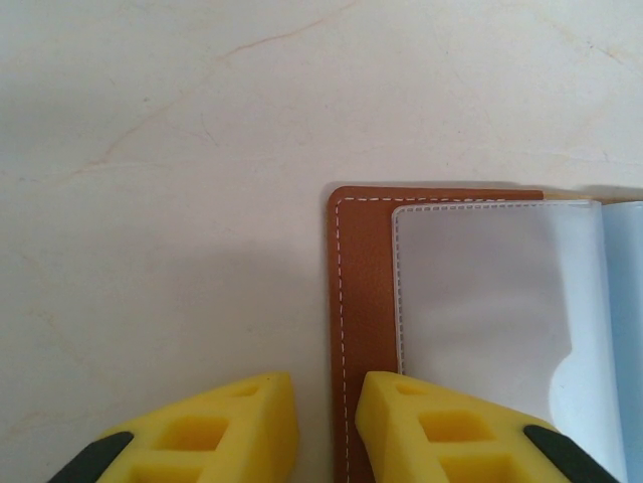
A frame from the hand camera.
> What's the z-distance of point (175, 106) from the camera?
8.8 cm
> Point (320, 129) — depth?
9.5 cm
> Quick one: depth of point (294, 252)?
9.1 cm
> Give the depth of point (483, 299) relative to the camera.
9.9 cm
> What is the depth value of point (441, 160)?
10.0 cm
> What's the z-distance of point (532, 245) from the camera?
10.2 cm
